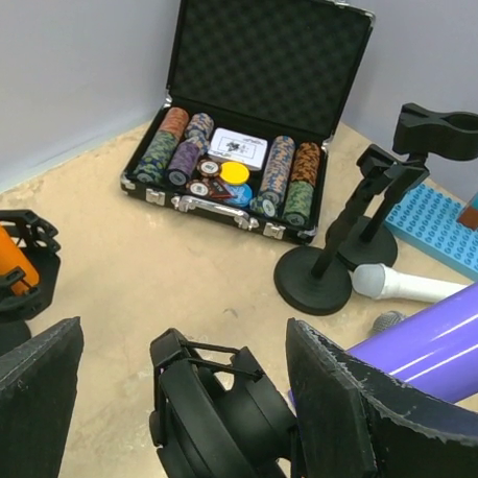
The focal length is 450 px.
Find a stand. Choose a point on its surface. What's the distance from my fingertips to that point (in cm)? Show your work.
Where the fingertips would meet: at (183, 328), depth ~ 14.8 cm
Stand: at (450, 135), depth ~ 49.3 cm
Ahead = object depth - fingertip depth = 49.3 - 14.8 = 34.5 cm
Right of the fingertips ~ 27.7 cm
Down from the fingertips ~ -15.6 cm
Distance = sqrt(ahead**2 + right**2 + down**2) = sqrt(34.5**2 + 27.7**2 + (-15.6)**2) = 46.9 cm
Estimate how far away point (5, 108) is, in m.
0.620
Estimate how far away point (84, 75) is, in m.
0.680
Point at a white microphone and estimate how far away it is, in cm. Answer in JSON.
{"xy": [380, 282], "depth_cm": 59.8}
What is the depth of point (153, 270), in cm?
61.6
